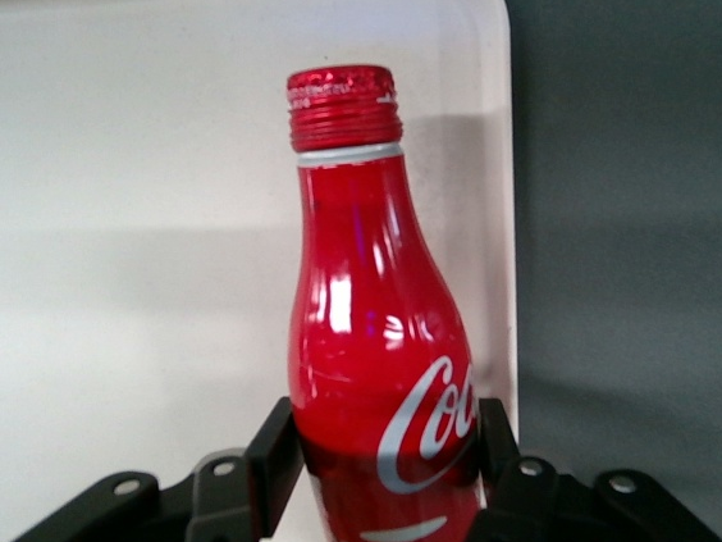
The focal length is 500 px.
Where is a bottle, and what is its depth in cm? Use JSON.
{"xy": [379, 367], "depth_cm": 11.7}
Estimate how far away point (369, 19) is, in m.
0.18
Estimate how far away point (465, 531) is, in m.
0.14
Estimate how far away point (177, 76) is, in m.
0.20
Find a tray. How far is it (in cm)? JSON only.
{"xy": [151, 218], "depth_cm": 20.2}
